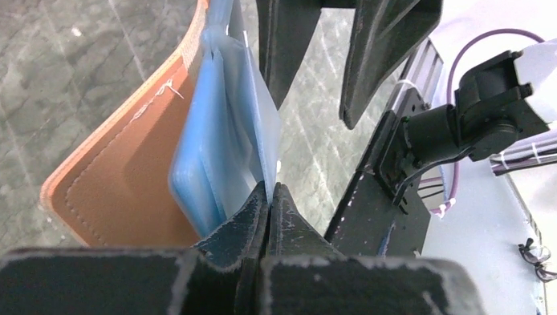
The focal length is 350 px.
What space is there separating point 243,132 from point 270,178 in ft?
0.064

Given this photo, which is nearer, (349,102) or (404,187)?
(349,102)

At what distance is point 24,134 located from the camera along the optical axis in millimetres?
171

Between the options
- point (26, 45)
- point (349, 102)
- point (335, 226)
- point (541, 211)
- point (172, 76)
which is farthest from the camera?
point (541, 211)

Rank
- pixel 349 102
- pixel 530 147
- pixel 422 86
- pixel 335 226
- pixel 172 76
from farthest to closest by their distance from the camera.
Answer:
pixel 530 147
pixel 422 86
pixel 335 226
pixel 349 102
pixel 172 76

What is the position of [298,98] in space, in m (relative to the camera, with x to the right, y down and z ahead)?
(0.019, -0.056, 0.322)

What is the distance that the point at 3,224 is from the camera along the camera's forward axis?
0.157 meters

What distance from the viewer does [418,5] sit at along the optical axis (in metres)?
0.167

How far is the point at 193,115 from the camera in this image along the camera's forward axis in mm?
102

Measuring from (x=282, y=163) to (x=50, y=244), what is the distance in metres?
0.166

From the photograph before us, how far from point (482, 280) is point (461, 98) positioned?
0.294 m

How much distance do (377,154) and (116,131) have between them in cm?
32.7

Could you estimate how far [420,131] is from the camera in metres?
0.400

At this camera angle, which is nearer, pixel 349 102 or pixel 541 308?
pixel 349 102

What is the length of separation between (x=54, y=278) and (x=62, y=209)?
0.241 feet

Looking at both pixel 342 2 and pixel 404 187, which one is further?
pixel 404 187

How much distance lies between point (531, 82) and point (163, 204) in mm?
339

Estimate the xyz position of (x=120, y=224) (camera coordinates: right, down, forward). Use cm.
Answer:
(-4.8, 2.0, 10.8)

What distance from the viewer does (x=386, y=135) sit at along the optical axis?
1.342ft

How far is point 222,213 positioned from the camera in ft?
0.357

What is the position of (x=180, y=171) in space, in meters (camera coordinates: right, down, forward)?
(-0.025, 0.003, 0.090)

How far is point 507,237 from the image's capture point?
623 mm

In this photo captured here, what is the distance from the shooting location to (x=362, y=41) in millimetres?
133
